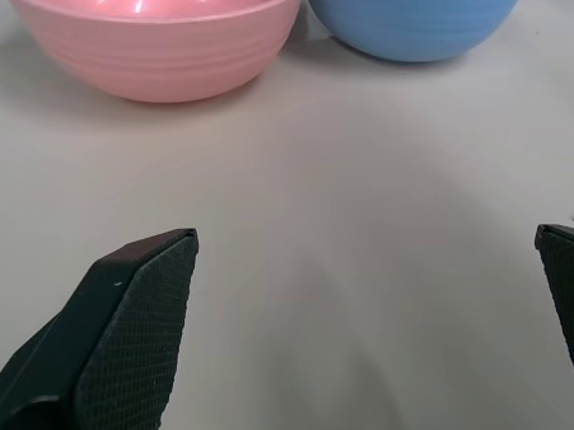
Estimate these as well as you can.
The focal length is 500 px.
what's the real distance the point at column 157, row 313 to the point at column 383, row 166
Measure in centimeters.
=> 16.2
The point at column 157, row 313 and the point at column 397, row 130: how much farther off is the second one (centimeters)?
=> 16.4
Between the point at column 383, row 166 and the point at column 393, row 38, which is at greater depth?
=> point at column 393, row 38
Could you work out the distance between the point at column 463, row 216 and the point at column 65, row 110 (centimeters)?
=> 18.9
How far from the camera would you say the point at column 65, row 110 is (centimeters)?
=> 24.5
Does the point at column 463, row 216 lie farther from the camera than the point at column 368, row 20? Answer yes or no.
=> No.
